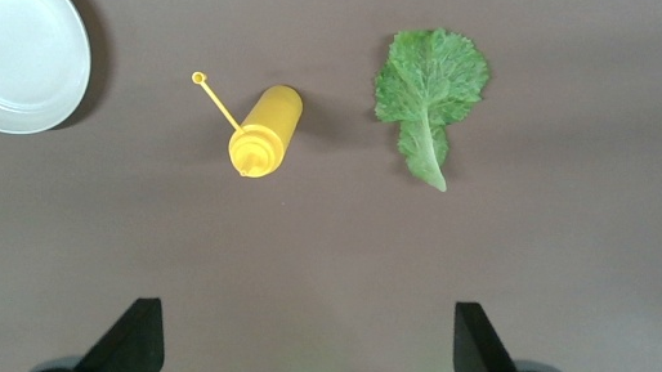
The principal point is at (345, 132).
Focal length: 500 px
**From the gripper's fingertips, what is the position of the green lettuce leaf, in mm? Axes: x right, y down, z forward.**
(102, -116, 355)

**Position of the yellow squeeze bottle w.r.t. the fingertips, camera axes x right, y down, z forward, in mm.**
(-61, -48, 247)

